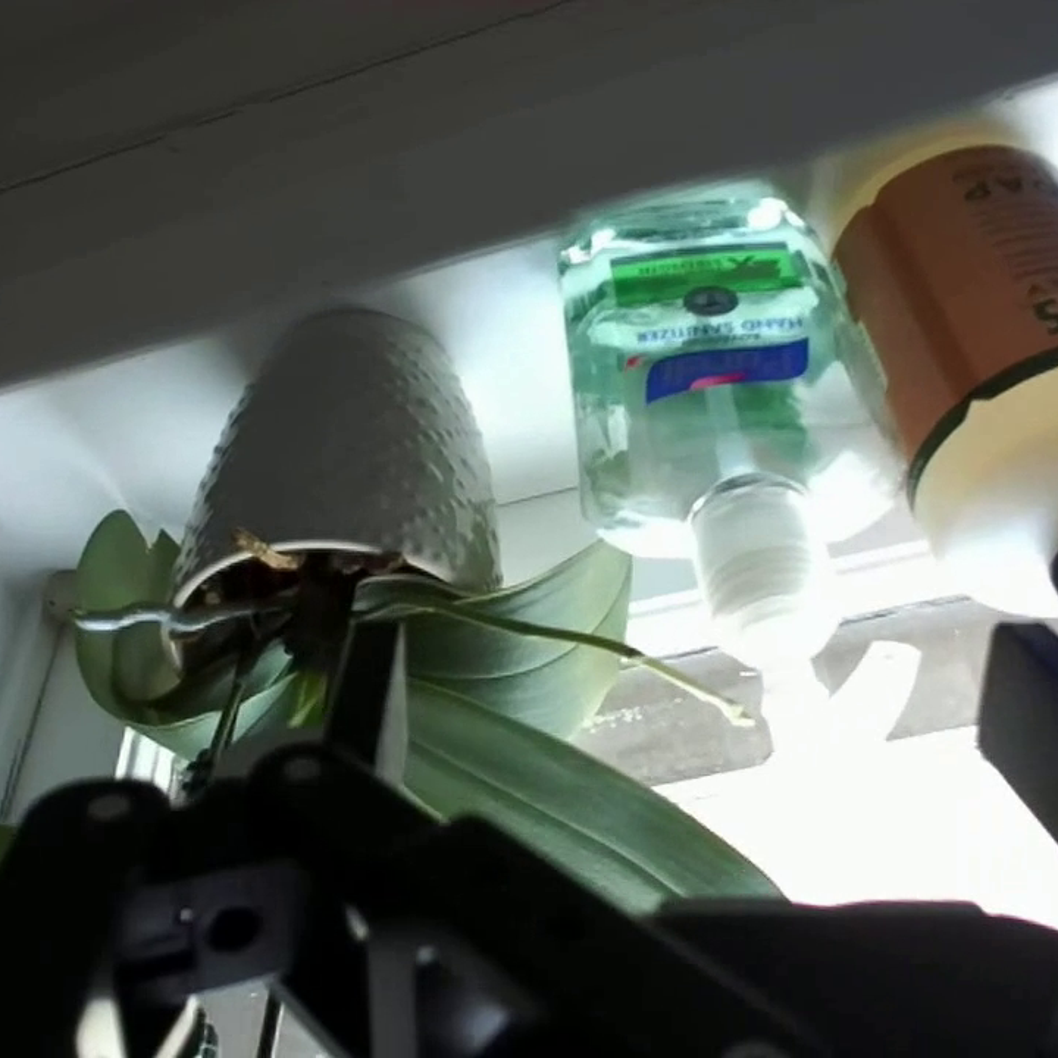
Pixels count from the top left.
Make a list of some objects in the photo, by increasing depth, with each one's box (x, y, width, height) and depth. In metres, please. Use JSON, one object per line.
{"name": "clear hand sanitizer bottle", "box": [560, 182, 339, 487], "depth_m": 0.238}
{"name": "white textured flower pot", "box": [175, 310, 325, 294], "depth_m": 0.270}

